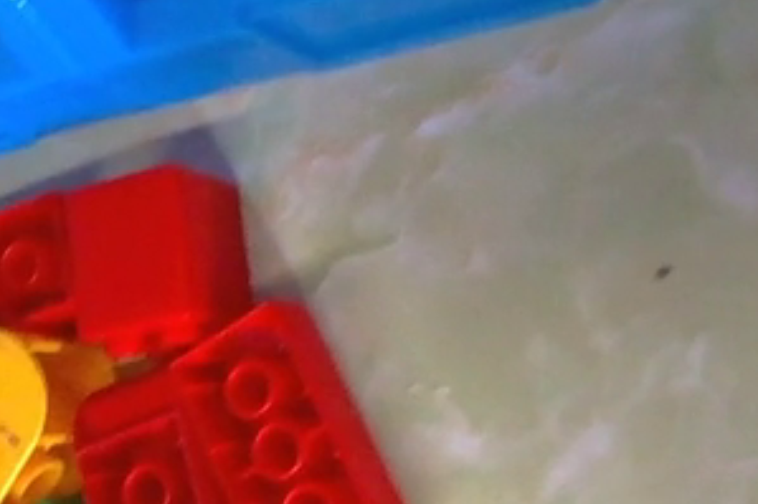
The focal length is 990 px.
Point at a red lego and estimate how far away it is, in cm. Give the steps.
Position in the image: (153, 236)
Opposite edges: (147, 170), (169, 351)
Size in the image = sqrt((169 - 147)**2 + (351 - 170)**2) = 182 px
Actual size ~ 4.4 cm
Depth = focal length * actual size / size in the image = 990 * 4.4 / 182 = 23.9 cm
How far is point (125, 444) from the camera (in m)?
0.243
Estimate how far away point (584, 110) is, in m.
0.242
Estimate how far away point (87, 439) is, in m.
0.245
